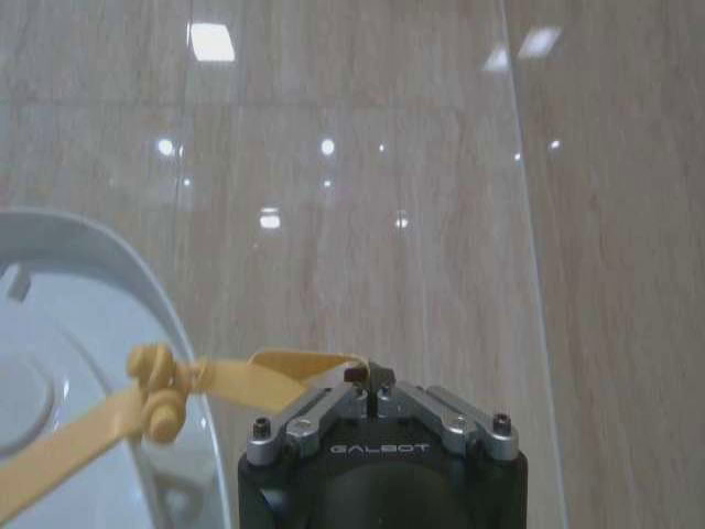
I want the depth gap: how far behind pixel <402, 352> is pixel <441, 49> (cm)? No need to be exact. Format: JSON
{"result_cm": 12}
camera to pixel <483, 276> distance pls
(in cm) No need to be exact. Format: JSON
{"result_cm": 68}
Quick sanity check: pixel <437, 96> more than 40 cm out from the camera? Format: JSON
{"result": true}
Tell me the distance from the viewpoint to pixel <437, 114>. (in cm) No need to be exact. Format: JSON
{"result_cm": 74}
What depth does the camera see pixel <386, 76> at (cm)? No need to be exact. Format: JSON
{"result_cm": 75}
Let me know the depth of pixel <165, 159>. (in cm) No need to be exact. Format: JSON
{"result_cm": 68}
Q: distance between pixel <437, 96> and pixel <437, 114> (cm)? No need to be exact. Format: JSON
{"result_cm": 3}
